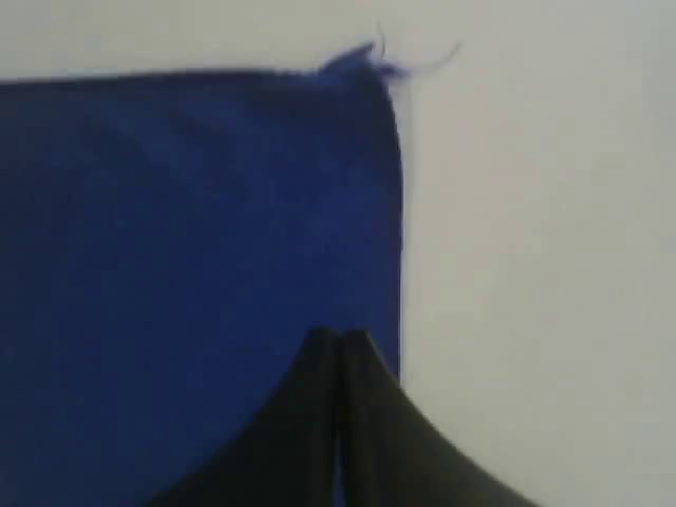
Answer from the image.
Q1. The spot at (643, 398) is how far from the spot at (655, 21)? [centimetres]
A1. 14.3

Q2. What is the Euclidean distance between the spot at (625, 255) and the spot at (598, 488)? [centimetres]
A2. 9.0

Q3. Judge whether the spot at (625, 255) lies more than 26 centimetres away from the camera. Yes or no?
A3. no

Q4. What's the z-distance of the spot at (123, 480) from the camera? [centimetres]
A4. 21.4

